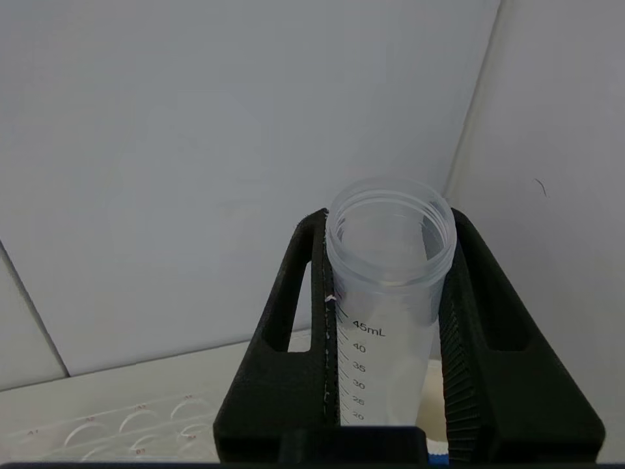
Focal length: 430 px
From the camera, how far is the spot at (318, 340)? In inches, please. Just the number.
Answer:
4.7
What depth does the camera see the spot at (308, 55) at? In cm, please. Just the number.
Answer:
31.6
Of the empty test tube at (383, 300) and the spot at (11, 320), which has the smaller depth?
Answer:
empty test tube at (383, 300)
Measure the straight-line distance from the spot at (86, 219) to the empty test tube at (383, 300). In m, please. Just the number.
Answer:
0.291
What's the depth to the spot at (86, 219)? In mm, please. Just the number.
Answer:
347
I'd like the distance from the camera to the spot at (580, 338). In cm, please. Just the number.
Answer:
31.2
